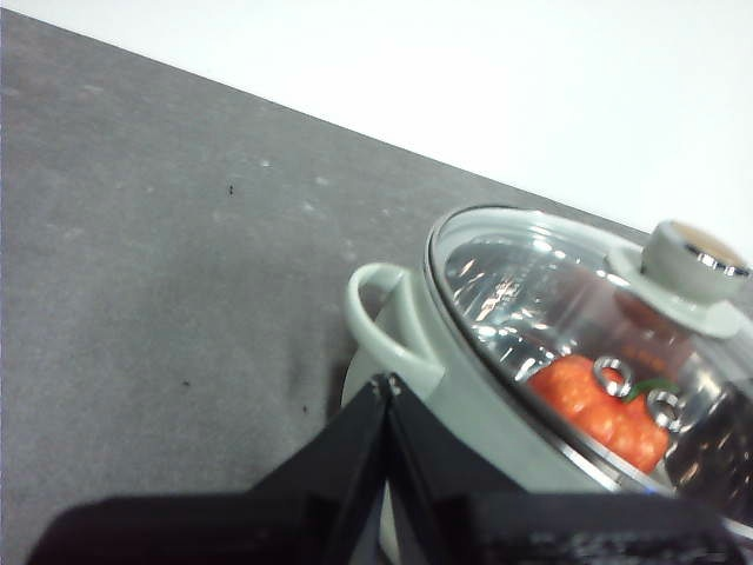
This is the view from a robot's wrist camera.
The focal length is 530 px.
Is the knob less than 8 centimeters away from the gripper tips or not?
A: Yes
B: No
B
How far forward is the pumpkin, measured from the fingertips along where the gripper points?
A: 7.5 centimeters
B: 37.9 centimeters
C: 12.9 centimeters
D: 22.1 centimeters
C
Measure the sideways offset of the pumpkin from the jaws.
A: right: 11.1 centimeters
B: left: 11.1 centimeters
A
